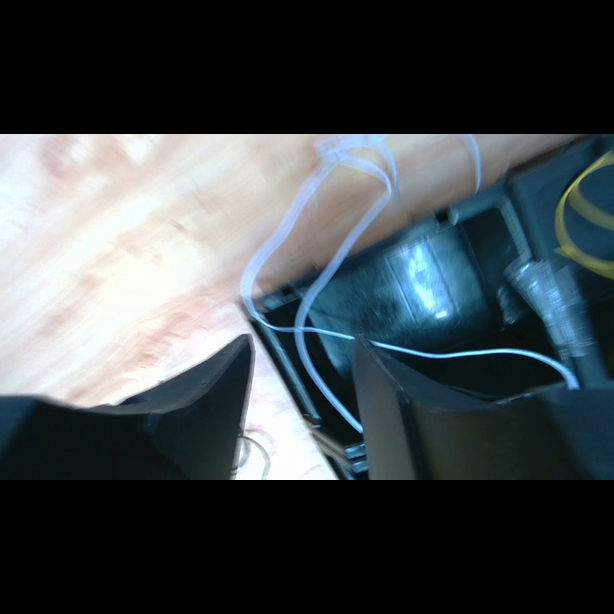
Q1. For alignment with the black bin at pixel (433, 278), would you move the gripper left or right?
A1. Pretty sure it's right.

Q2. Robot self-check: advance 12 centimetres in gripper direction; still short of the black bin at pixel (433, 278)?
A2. no

